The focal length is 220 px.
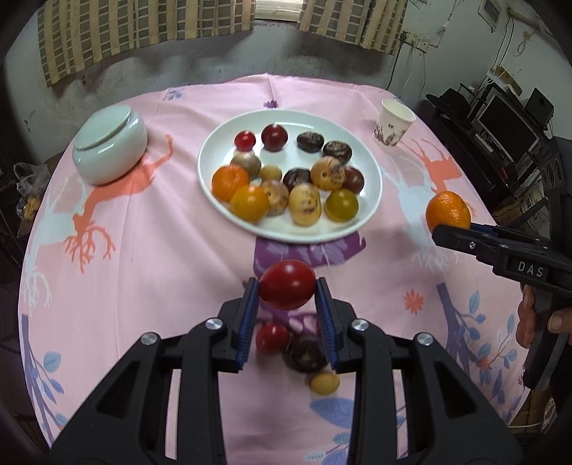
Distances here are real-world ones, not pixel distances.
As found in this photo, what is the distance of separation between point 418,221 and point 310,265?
0.641 feet

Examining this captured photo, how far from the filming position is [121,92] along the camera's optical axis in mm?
617

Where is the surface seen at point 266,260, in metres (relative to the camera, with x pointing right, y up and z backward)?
(-0.021, -0.035, -0.237)

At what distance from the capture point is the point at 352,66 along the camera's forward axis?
827 mm

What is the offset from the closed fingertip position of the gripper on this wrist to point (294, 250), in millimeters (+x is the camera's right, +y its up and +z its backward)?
(10, 10, -116)

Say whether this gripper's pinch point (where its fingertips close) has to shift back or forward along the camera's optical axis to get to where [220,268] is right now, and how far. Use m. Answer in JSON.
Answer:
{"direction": "forward", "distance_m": 0.087}

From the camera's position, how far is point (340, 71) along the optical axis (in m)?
0.853

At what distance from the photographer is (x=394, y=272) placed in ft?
0.829

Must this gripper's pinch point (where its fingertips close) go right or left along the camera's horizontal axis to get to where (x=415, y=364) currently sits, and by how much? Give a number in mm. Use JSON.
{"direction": "right", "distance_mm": 44}

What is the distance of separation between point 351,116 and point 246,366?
1.537 ft

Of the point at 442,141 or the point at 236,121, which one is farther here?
the point at 442,141

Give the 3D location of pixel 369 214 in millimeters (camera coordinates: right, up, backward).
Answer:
(99, 16, -249)

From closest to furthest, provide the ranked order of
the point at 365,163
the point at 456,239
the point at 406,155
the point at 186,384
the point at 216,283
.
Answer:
the point at 186,384, the point at 456,239, the point at 216,283, the point at 365,163, the point at 406,155

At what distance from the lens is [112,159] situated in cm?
23.0

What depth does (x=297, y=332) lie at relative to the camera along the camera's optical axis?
196 mm

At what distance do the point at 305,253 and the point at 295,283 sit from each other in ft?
0.436

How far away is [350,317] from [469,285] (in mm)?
323

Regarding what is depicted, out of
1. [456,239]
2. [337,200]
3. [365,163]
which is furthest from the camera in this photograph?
[365,163]

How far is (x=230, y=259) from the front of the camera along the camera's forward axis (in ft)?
0.755

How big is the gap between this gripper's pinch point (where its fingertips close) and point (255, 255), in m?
0.113

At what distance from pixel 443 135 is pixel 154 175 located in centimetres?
135.7

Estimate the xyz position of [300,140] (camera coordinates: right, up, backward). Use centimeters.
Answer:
(2.3, 13.6, -32.1)

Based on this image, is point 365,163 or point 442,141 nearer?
point 365,163

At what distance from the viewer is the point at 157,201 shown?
0.811 feet

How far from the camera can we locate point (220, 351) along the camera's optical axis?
6.6cm

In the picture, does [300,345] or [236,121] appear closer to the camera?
[300,345]

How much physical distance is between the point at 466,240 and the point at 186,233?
270mm
